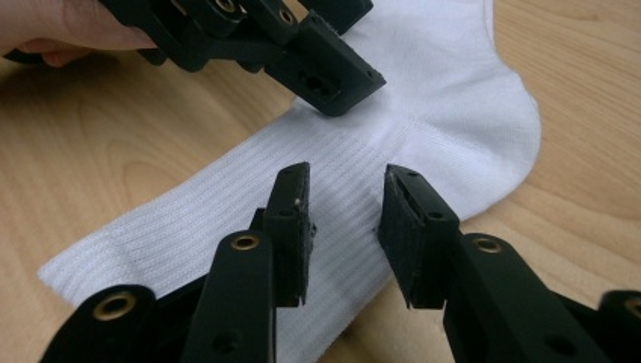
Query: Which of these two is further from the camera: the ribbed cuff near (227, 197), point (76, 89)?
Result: point (76, 89)
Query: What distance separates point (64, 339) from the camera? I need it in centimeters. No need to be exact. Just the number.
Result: 5
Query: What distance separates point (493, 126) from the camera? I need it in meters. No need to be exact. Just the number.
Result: 0.11
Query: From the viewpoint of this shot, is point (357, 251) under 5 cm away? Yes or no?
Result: no
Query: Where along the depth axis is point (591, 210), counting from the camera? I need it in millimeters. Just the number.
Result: 119
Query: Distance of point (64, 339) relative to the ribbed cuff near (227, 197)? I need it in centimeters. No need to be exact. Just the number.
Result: 6
